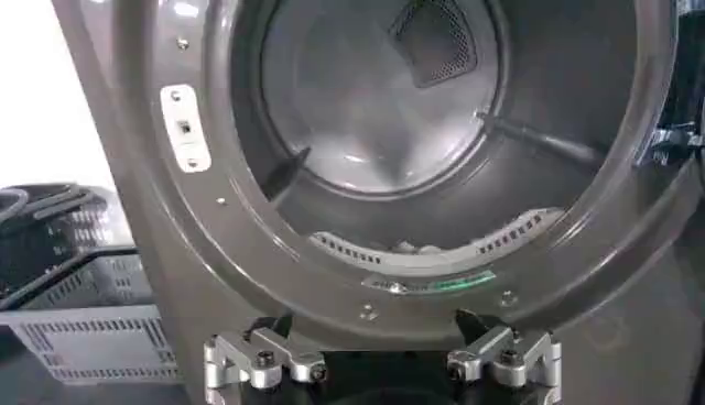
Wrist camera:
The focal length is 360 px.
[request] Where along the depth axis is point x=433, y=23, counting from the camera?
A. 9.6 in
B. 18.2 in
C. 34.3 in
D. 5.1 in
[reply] D. 5.1 in
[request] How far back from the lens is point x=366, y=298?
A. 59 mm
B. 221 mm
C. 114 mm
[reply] A. 59 mm
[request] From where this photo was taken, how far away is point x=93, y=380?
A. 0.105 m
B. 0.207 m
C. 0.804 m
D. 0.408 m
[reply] A. 0.105 m
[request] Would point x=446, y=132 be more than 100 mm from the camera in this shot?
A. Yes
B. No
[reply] A. Yes
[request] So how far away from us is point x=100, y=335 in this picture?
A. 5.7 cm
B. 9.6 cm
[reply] B. 9.6 cm
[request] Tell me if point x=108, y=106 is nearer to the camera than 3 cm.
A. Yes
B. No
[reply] B. No
